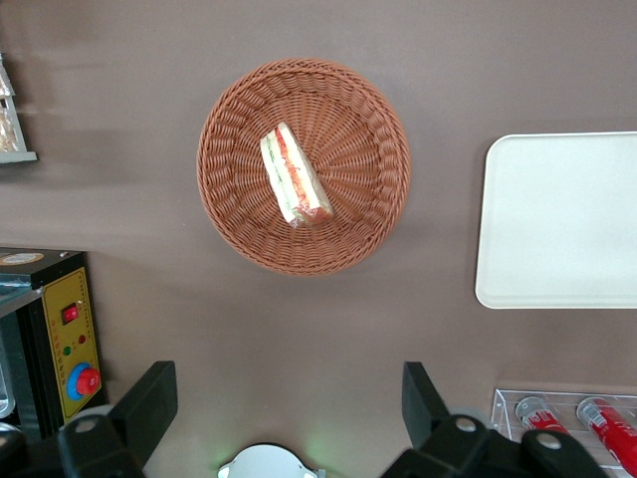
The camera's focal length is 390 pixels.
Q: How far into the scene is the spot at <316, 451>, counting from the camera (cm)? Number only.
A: 71.2
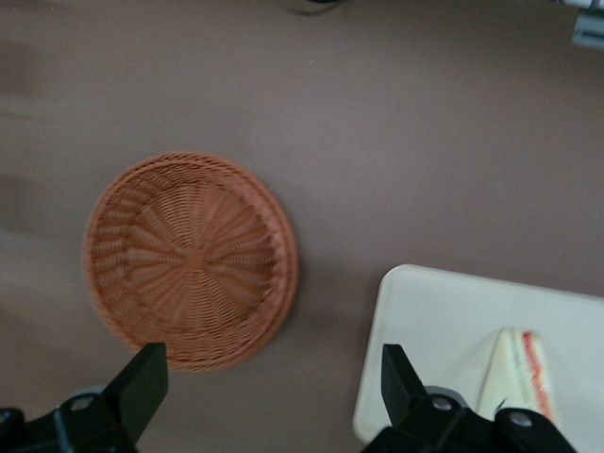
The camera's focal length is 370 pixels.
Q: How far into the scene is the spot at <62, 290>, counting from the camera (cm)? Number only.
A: 55.7
